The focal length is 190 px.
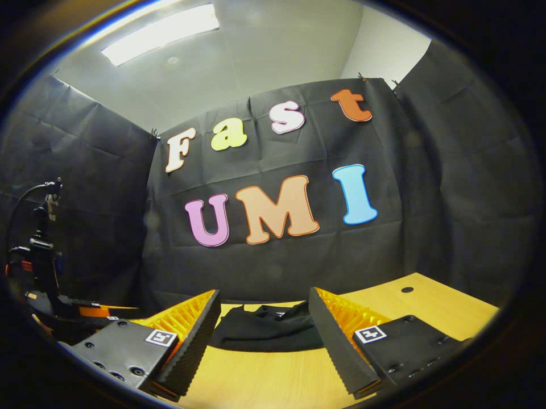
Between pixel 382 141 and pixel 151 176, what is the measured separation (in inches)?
56.44

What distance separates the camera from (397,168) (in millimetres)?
715

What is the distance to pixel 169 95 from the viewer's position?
1.127 m

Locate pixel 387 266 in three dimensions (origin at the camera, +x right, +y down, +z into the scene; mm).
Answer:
(513, 292, 670)

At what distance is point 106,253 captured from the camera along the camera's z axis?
71.3cm

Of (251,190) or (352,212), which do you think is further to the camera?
(251,190)

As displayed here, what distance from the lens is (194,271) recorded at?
911 mm

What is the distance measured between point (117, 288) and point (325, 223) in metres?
1.208

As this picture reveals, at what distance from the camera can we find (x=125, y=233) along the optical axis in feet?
2.899

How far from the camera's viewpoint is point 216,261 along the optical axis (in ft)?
2.918

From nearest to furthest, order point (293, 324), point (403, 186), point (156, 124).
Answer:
1. point (293, 324)
2. point (403, 186)
3. point (156, 124)

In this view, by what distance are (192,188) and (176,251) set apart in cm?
43.7

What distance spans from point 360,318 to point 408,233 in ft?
2.651

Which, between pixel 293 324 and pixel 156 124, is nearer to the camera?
pixel 293 324

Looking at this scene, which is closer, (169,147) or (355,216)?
(355,216)

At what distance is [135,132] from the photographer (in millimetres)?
1028

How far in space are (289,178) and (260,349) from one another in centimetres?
76.0

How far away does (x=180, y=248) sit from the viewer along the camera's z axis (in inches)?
37.71

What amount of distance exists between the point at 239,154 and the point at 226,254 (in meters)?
0.590

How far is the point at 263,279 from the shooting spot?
0.813 m

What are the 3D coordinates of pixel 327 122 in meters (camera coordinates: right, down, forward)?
(0.279, -0.469, 0.836)

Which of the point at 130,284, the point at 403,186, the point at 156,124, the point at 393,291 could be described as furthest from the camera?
the point at 156,124

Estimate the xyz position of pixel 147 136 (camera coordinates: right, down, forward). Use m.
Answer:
(-0.950, -0.633, 1.122)
